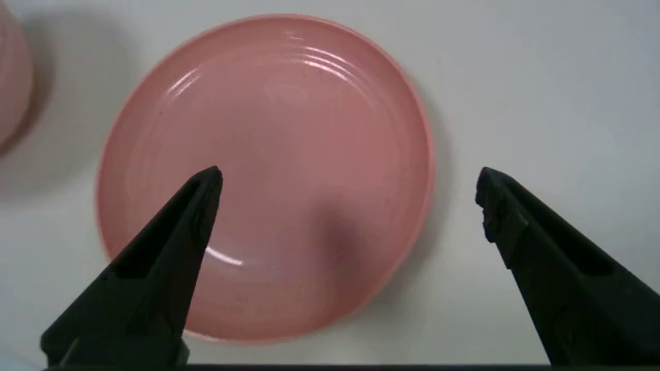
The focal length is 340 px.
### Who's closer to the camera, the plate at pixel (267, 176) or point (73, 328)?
Between the plate at pixel (267, 176) and point (73, 328), the one closer to the camera is point (73, 328).

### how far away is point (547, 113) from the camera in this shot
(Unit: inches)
The range from the camera to point (547, 113) is 6.7in.

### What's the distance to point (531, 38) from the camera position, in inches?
The depth of point (531, 38) is 7.2in.

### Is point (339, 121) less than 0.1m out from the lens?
nope

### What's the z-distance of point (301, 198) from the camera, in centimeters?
Point (301, 198) appears at a camera distance of 17.9cm.

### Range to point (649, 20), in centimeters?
From where the picture was taken, point (649, 20) is about 17.7cm away.

